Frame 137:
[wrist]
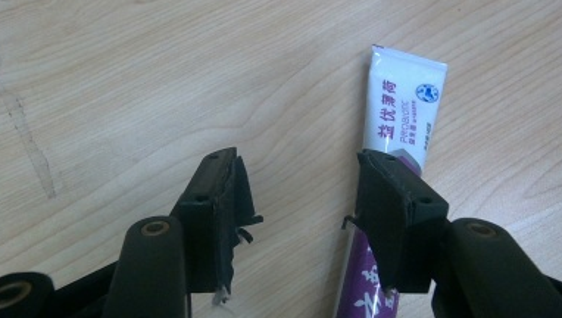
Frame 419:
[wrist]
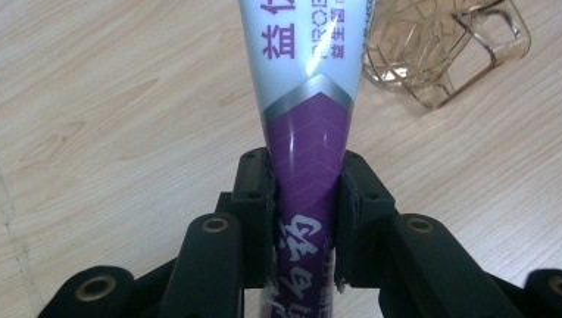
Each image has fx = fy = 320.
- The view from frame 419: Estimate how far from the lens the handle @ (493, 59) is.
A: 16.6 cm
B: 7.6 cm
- A
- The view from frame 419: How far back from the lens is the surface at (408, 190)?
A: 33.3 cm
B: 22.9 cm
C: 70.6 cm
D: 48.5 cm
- B
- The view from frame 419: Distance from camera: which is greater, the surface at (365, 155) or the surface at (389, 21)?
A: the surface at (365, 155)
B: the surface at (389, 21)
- A
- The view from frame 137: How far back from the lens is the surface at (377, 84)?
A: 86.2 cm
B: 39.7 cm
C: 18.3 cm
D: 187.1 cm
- C
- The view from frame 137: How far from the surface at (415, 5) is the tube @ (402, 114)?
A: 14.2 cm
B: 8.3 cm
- B
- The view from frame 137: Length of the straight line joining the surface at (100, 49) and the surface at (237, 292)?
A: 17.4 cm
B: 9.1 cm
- A
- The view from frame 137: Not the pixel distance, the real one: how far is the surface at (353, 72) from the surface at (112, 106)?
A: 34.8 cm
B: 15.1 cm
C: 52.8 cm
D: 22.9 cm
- B
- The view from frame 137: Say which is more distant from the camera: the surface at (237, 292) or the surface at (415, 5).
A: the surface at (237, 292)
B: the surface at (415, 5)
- B
